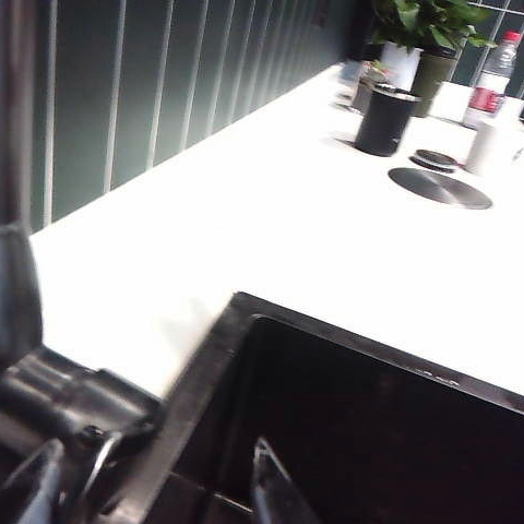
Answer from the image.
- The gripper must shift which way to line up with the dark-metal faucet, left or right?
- Left.
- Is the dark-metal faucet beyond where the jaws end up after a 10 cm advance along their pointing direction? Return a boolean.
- False
